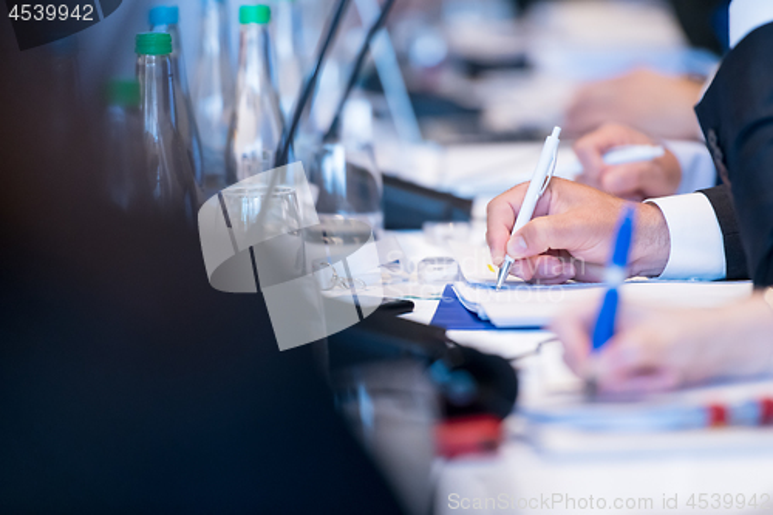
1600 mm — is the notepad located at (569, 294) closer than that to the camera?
yes
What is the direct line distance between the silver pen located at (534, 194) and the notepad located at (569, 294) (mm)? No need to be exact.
93 mm
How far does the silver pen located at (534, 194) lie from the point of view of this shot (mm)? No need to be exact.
870 mm
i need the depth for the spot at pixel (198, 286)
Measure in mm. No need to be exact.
758 mm
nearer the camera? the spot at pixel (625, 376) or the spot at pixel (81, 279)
the spot at pixel (625, 376)
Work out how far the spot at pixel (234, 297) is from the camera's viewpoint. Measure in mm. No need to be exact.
753 mm
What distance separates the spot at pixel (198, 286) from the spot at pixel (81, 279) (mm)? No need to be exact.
87 mm
